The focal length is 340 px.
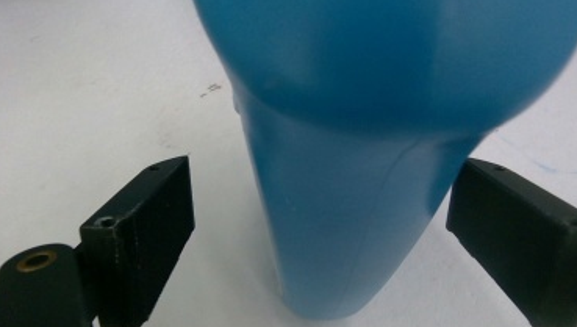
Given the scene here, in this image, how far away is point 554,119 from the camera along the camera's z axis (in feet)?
0.728

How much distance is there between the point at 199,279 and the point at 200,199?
45 mm

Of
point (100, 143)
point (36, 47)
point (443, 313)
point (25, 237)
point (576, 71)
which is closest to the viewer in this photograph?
point (443, 313)

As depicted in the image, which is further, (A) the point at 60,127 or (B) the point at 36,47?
(B) the point at 36,47

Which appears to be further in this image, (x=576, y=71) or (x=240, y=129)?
(x=576, y=71)

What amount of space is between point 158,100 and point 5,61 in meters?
0.136

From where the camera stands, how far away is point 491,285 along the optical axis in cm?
17.0

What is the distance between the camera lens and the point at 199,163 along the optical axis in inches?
8.29

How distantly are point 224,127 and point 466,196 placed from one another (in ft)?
0.532

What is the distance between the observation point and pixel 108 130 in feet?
0.738

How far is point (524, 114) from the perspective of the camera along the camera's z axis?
224 millimetres

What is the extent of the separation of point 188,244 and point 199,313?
0.036m

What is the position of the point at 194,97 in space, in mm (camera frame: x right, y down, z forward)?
(-66, -46, 238)

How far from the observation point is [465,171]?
0.095m

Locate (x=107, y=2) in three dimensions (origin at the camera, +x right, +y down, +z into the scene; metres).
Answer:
(-0.162, -0.144, 0.297)

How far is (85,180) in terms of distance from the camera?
20.6cm

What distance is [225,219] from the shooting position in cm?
19.1
